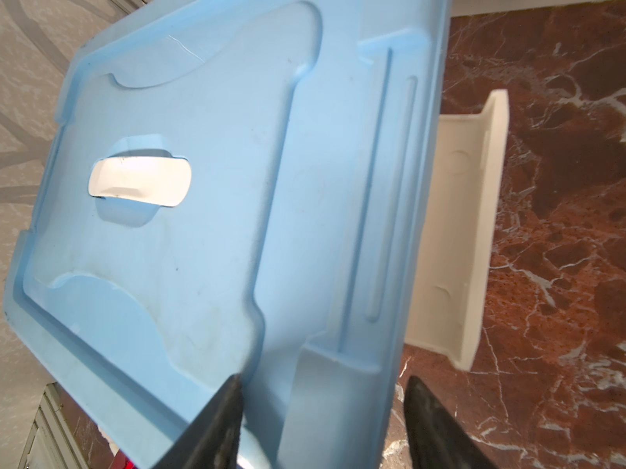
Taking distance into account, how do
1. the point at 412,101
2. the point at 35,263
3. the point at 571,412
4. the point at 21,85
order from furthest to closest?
the point at 21,85
the point at 35,263
the point at 571,412
the point at 412,101

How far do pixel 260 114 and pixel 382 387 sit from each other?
0.112m

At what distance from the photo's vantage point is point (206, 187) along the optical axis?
132mm

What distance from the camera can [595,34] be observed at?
205 millimetres

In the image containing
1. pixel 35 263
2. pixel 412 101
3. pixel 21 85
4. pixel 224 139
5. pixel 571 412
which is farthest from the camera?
pixel 21 85

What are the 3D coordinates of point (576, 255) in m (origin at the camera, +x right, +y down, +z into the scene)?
(0.194, 0.014, 0.188)

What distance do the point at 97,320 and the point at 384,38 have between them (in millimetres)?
203

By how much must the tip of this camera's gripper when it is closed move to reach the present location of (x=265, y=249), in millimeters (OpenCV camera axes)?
(-21, -45, 12)

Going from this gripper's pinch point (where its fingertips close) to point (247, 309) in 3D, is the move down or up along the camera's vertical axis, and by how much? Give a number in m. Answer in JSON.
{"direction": "up", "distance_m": 0.024}

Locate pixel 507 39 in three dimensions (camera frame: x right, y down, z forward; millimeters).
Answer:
(177, -167, 237)

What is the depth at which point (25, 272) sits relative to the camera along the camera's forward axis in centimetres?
23.2

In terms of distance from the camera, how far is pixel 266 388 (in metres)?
0.091

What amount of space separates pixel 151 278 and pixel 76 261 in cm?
9.1

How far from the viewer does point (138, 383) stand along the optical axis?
0.432ft

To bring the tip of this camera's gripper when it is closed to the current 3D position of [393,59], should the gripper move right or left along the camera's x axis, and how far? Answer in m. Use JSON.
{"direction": "right", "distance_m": 0.027}

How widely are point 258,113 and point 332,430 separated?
118 millimetres

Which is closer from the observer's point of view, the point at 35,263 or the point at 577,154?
the point at 577,154

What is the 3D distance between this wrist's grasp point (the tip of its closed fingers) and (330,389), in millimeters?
20

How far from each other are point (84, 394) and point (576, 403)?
12.10 inches

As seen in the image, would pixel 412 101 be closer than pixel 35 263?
Yes

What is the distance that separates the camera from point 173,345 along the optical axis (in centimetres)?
12.3

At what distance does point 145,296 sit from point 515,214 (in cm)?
26.6

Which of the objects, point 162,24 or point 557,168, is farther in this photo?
point 557,168

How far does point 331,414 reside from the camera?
0.245 ft

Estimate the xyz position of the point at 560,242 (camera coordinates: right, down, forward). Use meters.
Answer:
(0.187, 0.006, 0.194)

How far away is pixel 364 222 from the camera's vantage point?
0.285ft

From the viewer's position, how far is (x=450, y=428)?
0.067 metres
